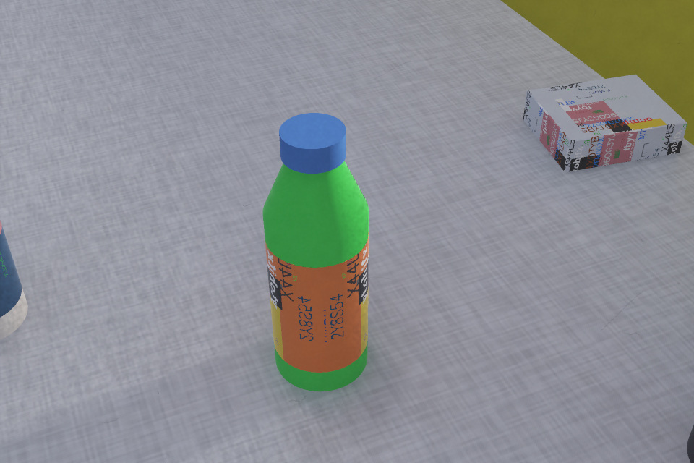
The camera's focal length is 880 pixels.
Relative to the camera, the bottle at 317,257 sits at a depth of 16 inches.
By my estimate, pixel 245,111 is 27 inches from the camera.
The box at 603,122 has a depth from the camera of 24 inches.
The camera is separated from pixel 357,329 by 18 inches.
Looking through the camera, pixel 613,193 is about 24 inches away.
Comparing how far pixel 35,129 and pixel 209,292 are from the camera, the farther is pixel 35,129.
